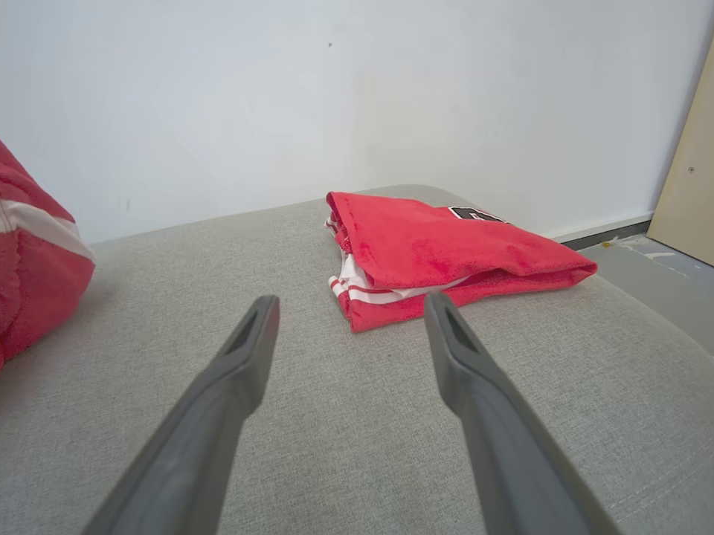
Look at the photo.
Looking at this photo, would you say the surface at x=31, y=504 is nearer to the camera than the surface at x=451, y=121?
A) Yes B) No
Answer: A) Yes
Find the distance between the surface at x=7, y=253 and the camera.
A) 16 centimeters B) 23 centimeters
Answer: B) 23 centimeters
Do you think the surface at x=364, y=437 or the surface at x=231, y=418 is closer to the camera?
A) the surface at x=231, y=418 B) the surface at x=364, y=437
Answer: A) the surface at x=231, y=418
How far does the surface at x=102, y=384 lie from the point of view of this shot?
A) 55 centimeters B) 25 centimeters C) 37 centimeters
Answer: B) 25 centimeters
